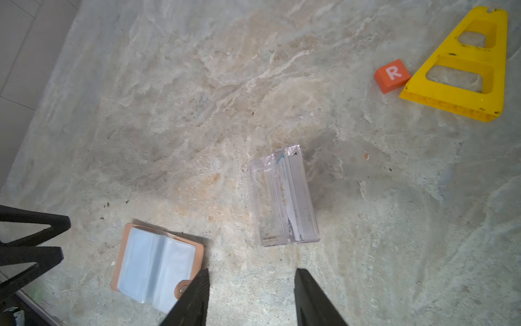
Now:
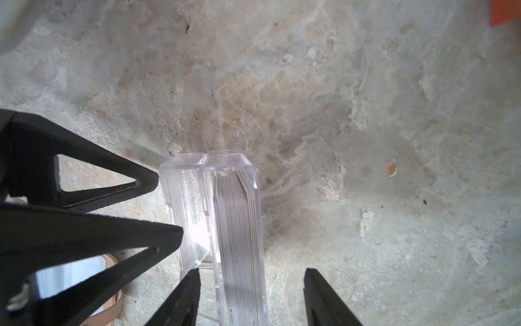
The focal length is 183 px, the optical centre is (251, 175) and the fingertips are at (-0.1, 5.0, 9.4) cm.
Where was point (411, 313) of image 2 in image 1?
[417, 248]
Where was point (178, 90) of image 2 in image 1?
[248, 139]
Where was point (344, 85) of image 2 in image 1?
[329, 123]
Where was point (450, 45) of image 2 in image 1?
[370, 102]
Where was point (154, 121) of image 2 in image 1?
[234, 155]
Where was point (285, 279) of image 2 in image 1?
[323, 240]
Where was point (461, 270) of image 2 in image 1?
[431, 206]
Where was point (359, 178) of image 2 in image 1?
[350, 164]
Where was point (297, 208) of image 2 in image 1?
[320, 187]
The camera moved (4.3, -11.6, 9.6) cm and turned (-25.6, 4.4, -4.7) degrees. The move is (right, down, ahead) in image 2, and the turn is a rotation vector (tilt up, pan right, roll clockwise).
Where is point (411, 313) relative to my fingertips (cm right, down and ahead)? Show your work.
Same point in image 1: (417, 248)
Lens distortion: small
Without the rotation = (417, 248) rotated by (25.6, -4.4, 4.7) degrees = (379, 172)
Parallax in y = 172 − 313 = -141 px
Pixels from centre = 172 − 175 = -3 px
Depth = (focal length × move down − pixels from centre × move ahead) ÷ parallax = (183 × (-11.6) − (-3) × 9.6) ÷ (-141) = (-2122.8 − (-28.8)) ÷ (-141) = -2094 ÷ (-141) = 14.9 cm
Right of the camera ≈ 13.2 cm
Down from the camera ≈ 10.5 cm
Offset = (right, down, depth) − fingertips = (13.2, 10.5, 14.9) − (-0.1, 5.0, 9.4) = (13.3, 5.5, 5.5) cm
Between the fingers? no
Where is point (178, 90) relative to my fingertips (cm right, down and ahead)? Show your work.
Same point in image 1: (248, 139)
Lens distortion: small
Without the rotation = (248, 139) rotated by (25.6, -4.4, 4.7) degrees = (239, 37)
Parallax in x = 239 − 178 = 61 px
Pixels from centre = 239 − 251 = -12 px
Depth = (focal length × move right − pixels from centre × move ahead) ÷ parallax = (183 × 4.3 − (-12) × 9.6) ÷ 61 = (786.9 − (-115.2)) ÷ 61 = 902.1 ÷ 61 = 14.8 cm
Right of the camera ≈ -5.9 cm
Down from the camera ≈ -6.5 cm
Offset = (right, down, depth) − fingertips = (-5.9, -6.5, 14.8) − (-0.1, 5.0, 9.4) = (-5.8, -11.5, 5.4) cm
Between the fingers? no
